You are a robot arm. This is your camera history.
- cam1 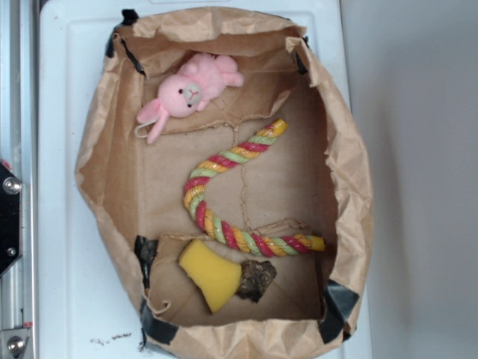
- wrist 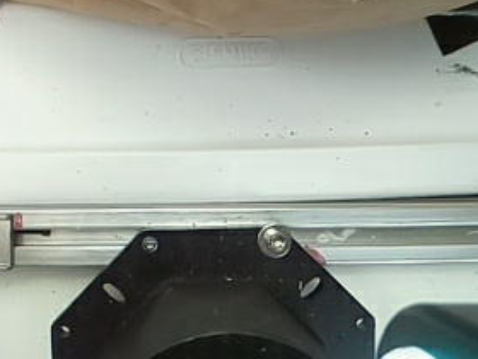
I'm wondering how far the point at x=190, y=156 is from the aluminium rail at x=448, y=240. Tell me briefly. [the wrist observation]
Looks like 5.3 in.
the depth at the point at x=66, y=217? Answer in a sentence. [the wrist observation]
The point at x=66, y=217 sits about 10.6 in away.
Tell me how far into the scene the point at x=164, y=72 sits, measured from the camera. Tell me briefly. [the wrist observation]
10.8 in, roughly.
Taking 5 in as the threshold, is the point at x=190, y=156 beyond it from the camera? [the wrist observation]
yes
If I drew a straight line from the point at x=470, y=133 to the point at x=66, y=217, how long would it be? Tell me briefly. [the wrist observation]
Roughly 8.1 in in a straight line.
